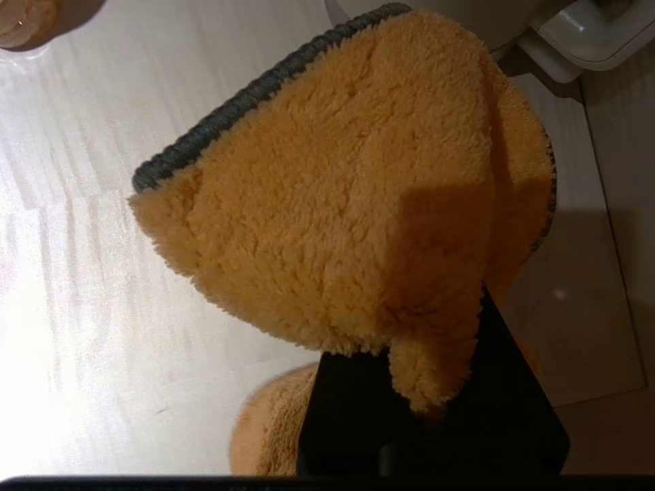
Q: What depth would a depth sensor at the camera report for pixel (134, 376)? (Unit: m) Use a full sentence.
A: The estimated depth of pixel (134, 376) from the camera is 0.308 m.
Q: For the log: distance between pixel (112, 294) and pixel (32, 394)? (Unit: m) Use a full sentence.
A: Pixel (32, 394) lies at a distance from pixel (112, 294) of about 0.086 m.
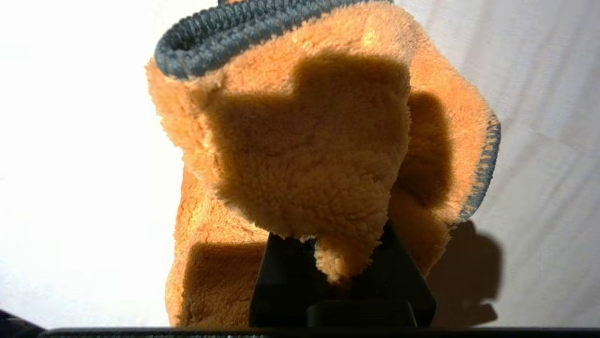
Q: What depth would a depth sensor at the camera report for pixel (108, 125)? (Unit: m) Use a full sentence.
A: The estimated depth of pixel (108, 125) from the camera is 0.147 m.
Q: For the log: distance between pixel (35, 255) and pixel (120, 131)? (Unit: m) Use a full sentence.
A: Pixel (120, 131) lies at a distance from pixel (35, 255) of about 0.087 m.
